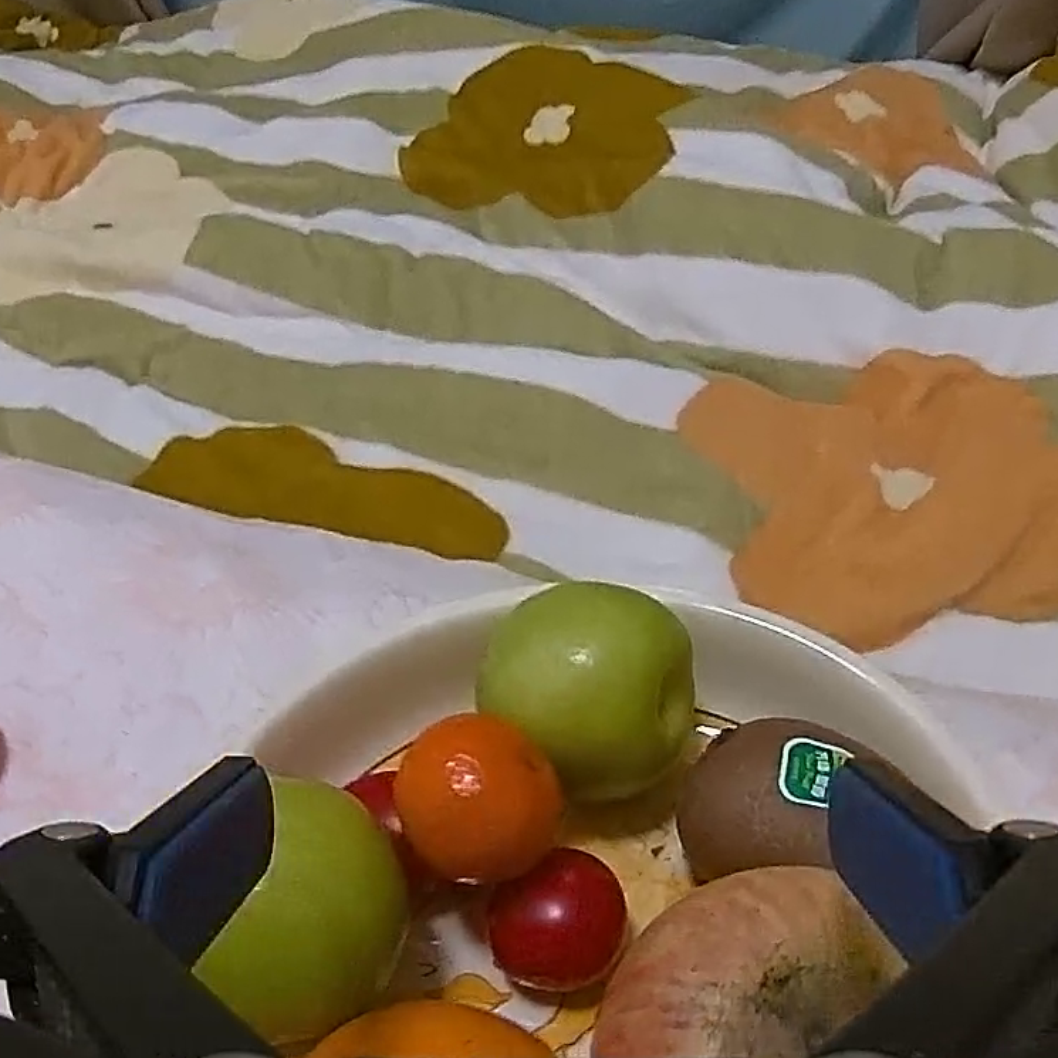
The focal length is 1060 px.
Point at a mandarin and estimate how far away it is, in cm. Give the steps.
Pixel: (477, 798)
Edge pixels: (417, 734), (530, 868)
Size in pixels = √((530 - 417)² + (868 - 734)²) = 175 px
Physical size ≈ 3.7 cm
Depth = focal length · physical size / size in pixels = 1060 · 3.7 / 175 = 22.4 cm
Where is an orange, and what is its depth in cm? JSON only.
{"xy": [426, 1033], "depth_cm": 17.8}
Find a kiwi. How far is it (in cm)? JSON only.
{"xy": [776, 810], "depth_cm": 22.1}
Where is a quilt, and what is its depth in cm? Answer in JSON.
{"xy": [530, 333], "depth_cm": 72.1}
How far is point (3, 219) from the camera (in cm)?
89.7
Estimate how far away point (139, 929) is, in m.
0.07
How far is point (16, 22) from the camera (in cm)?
125.3
